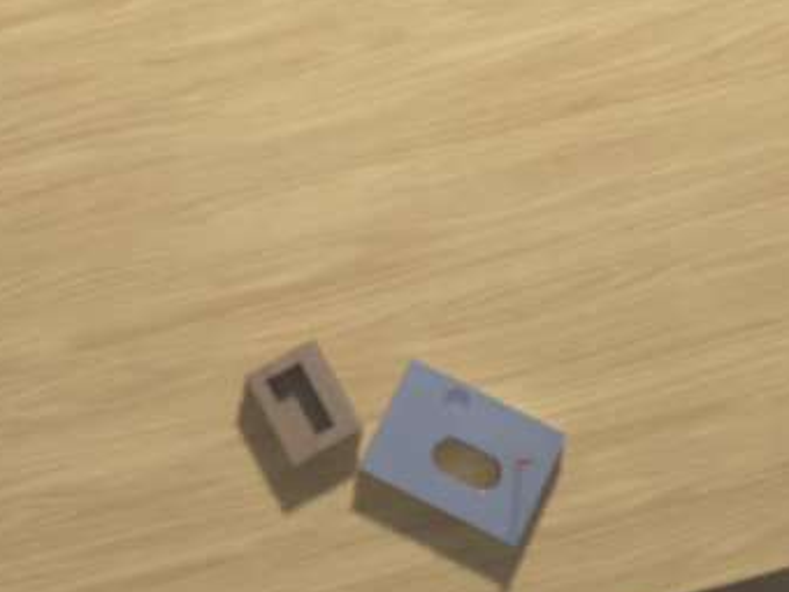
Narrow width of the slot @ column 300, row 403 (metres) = 0.029
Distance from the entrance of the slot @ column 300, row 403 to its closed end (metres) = 0.012
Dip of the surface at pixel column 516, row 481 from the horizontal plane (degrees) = 0
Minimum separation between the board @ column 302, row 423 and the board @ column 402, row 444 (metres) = 0.009
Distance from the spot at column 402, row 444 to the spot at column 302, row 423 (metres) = 0.076
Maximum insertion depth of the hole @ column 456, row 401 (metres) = 0.005
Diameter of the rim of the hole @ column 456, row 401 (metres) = 0.019
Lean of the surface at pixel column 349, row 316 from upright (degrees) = 90
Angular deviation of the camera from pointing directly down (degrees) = 9
